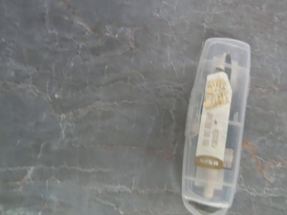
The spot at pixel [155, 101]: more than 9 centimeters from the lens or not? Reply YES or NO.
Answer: YES.
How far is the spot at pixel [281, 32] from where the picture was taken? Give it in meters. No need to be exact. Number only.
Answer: 0.17
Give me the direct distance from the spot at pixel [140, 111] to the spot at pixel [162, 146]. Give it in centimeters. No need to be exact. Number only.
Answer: 3
